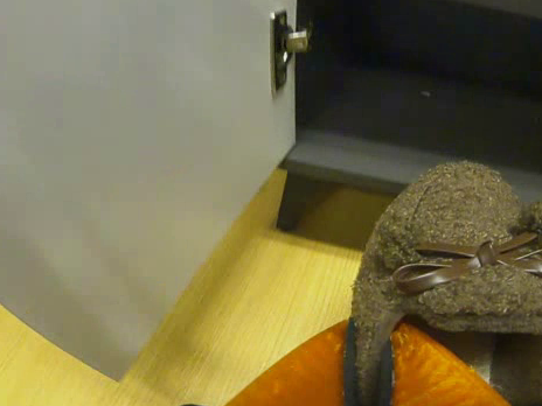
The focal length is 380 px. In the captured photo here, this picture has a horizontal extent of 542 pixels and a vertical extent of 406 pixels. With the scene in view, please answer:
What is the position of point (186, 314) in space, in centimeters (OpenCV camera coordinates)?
(-8.4, 11.7, 33.1)

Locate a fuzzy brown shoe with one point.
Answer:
(468, 260)

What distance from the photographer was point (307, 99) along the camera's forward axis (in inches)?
13.24

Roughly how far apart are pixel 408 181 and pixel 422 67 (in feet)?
0.849

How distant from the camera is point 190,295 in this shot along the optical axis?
347 millimetres

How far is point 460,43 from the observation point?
0.392 meters

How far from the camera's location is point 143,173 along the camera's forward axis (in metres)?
0.156

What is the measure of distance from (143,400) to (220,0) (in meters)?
0.327

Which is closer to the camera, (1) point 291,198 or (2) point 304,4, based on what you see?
(2) point 304,4

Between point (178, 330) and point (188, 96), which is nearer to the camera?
point (188, 96)

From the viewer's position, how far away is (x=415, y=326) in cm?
12.5

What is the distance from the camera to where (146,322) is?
184 millimetres

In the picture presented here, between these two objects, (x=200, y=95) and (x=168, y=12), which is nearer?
(x=168, y=12)

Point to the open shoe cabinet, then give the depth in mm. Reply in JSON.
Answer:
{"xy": [498, 138], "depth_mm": 307}

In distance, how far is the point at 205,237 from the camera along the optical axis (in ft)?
0.730

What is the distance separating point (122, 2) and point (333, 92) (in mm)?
313

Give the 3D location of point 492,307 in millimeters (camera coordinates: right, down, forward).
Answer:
(70, 42, 105)

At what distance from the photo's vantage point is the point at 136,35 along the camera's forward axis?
121 mm

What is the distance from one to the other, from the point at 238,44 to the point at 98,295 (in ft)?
0.509
